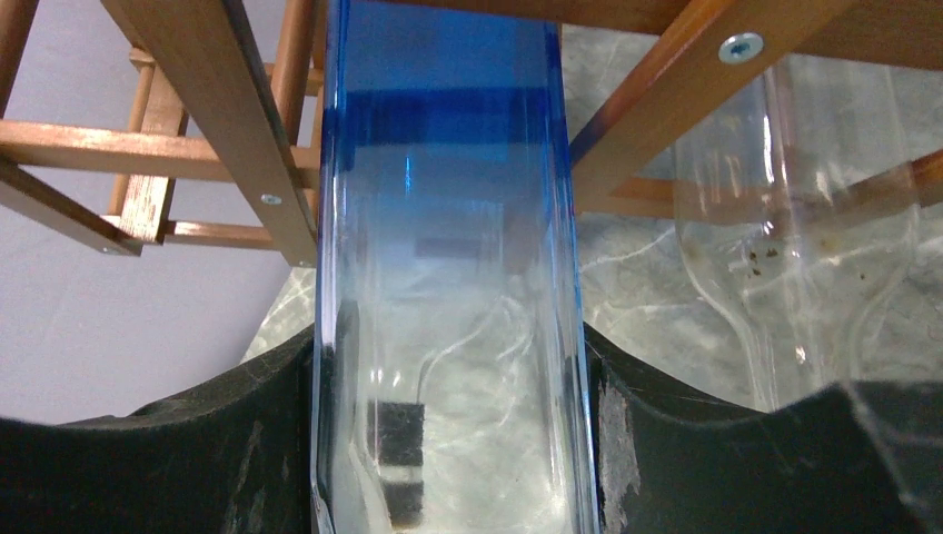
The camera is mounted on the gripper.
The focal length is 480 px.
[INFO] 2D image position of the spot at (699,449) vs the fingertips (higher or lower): Lower.
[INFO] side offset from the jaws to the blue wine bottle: 0.2 cm to the left.
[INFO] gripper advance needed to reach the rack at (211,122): 2.5 cm.
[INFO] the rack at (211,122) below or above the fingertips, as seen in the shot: Above.
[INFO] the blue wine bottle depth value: 10.7 cm.
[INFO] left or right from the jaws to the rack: Left.
